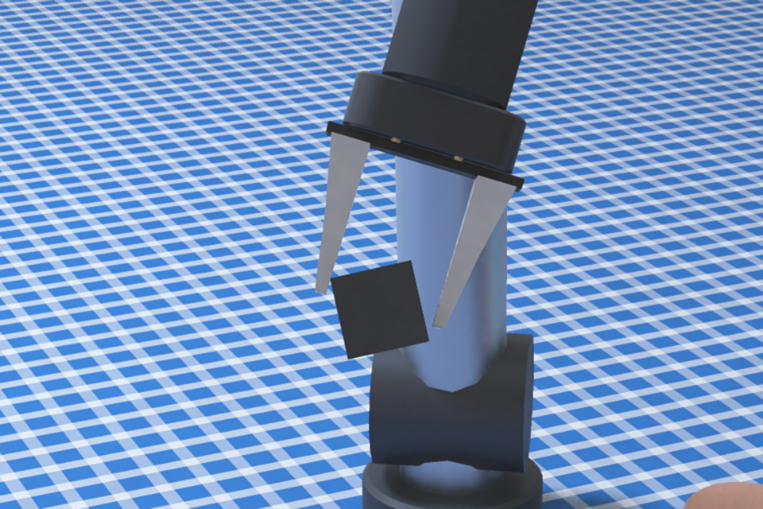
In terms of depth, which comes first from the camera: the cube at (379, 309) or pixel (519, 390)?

the cube at (379, 309)

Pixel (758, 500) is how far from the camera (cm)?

159 cm

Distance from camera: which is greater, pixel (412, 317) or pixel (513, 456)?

pixel (513, 456)

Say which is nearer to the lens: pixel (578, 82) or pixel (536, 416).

pixel (536, 416)

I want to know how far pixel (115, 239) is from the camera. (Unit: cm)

220 cm

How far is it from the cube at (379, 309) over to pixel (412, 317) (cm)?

2 cm

